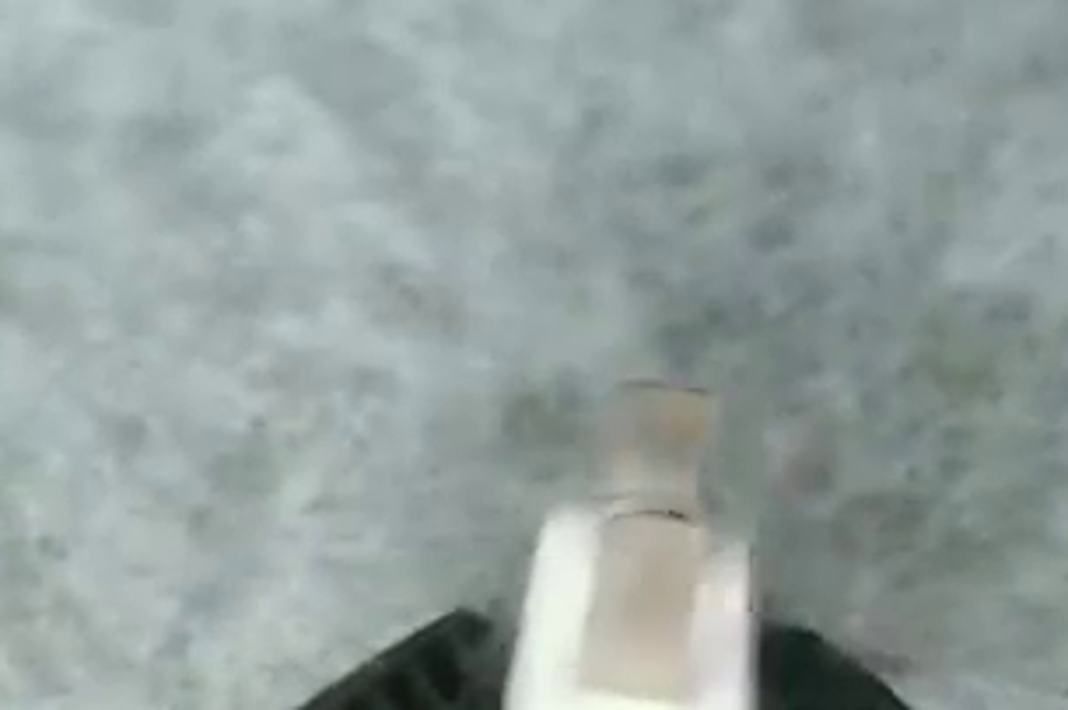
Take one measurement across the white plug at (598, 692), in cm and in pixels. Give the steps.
Physical size ≈ 1.6 cm
Endpoints: (509, 690), (751, 697)
Size in the image = √((751 − 509)² + (697 − 690)²) = 242 px
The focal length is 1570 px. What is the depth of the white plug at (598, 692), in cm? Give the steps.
Depth = focal length × physical size / size in the image = 1570 × 1.6 / 242 = 10.4 cm
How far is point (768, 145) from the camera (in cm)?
9.7
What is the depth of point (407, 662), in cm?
11.7
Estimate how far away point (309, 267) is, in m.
0.10
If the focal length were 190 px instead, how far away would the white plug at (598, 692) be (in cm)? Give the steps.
Depth = focal length × physical size / size in the image = 190 × 1.6 / 242 = 1.3 cm
